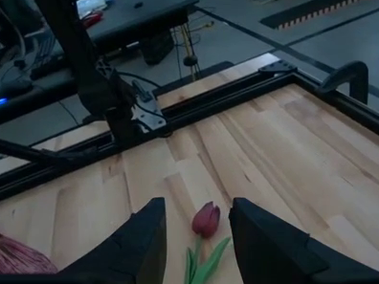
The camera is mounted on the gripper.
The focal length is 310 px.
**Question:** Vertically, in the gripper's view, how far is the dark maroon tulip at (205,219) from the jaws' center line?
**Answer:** 0.158 m down

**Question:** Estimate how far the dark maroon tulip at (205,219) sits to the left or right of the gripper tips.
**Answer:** 0.030 m to the right

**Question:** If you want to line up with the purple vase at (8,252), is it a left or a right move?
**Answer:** left

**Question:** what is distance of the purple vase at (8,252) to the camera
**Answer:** approx. 0.373 m

